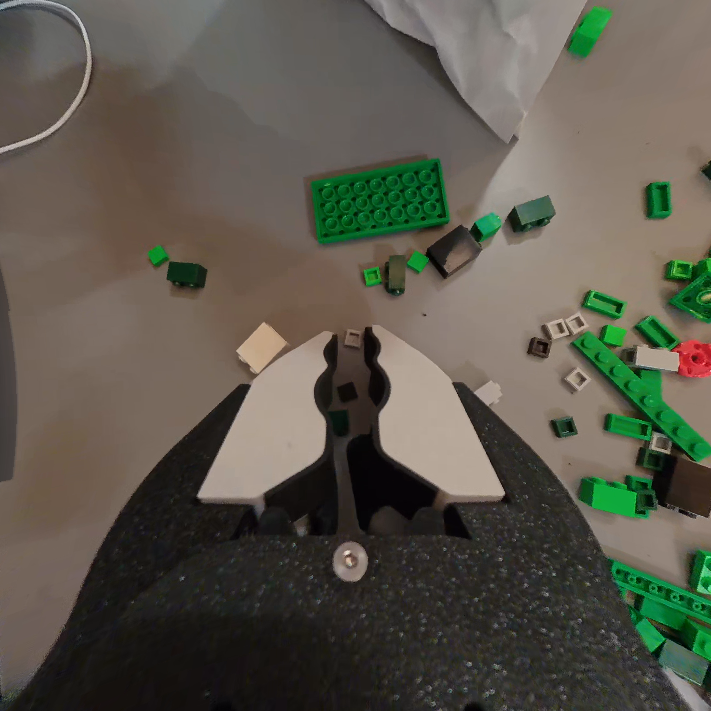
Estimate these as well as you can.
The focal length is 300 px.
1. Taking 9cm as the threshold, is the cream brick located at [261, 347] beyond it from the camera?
yes
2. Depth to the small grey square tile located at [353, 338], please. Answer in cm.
14.6cm
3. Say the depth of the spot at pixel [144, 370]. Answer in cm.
15.5cm
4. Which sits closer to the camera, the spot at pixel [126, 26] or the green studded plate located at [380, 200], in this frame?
the green studded plate located at [380, 200]
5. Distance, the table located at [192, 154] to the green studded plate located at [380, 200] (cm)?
10.9cm
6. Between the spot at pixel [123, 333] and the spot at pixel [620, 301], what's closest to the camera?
the spot at pixel [620, 301]
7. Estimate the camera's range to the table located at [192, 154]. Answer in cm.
16.5cm
